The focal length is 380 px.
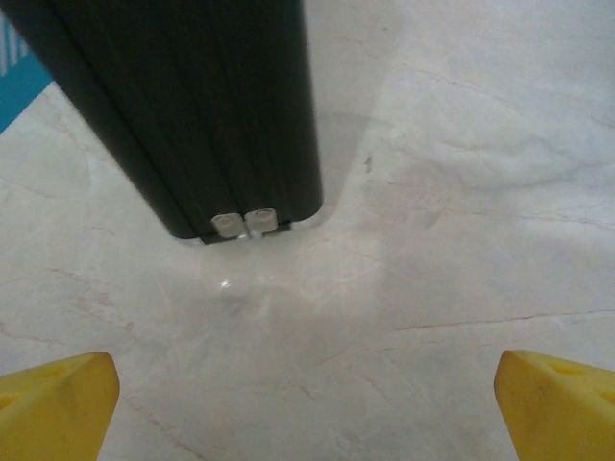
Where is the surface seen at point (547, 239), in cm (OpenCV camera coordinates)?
(10.1, 0.3, 15.4)

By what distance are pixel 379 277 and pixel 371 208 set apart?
0.112ft

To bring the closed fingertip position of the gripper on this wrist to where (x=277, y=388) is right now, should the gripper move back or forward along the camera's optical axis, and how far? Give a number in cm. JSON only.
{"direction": "forward", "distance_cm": 4.2}

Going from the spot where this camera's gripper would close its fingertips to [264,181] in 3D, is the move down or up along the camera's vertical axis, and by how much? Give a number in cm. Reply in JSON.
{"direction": "up", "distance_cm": 5.2}

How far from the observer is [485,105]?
0.655ft

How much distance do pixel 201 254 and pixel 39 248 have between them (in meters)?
0.082

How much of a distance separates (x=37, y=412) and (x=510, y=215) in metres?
0.172

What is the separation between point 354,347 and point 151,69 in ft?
0.362

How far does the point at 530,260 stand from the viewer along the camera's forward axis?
0.150 m

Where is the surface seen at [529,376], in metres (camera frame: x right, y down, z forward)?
(0.049, 0.031, 0.080)

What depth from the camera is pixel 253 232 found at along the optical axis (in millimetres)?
148

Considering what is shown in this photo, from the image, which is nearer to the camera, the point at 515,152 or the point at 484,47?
the point at 515,152

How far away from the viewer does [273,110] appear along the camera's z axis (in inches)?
4.11

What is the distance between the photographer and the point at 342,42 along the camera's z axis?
0.243 meters

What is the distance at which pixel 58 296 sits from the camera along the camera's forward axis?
164mm

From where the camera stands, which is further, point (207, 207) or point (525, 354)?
point (207, 207)

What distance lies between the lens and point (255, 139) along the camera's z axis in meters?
0.111

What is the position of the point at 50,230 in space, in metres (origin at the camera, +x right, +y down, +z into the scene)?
(-0.125, -0.001, 0.185)

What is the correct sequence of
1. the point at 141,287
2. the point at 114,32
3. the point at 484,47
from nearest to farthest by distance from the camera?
the point at 114,32
the point at 141,287
the point at 484,47

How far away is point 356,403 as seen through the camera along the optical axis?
0.129 m

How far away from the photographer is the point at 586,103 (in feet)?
0.633

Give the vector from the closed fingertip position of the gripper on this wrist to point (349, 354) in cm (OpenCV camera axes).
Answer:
(1.7, 1.0, 4.5)

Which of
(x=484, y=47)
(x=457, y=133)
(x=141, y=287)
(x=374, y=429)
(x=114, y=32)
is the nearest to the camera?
(x=114, y=32)

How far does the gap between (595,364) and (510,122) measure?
12.0cm

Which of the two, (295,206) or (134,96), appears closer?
(134,96)

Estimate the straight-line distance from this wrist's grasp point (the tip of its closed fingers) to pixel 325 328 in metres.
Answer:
0.052

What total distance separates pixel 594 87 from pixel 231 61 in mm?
206
